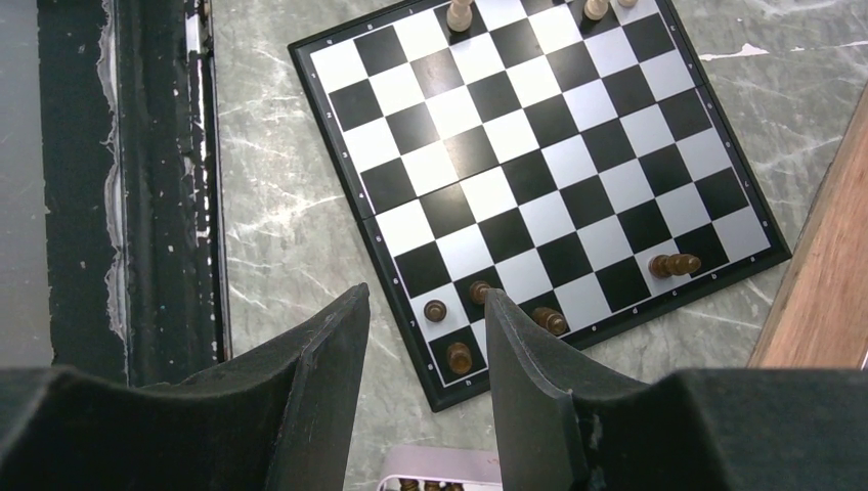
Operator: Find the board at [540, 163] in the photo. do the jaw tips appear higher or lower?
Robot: lower
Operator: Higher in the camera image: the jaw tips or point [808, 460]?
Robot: the jaw tips
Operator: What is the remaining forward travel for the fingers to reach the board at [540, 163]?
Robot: 168 mm
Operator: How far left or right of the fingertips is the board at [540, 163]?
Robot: 76 mm to the right
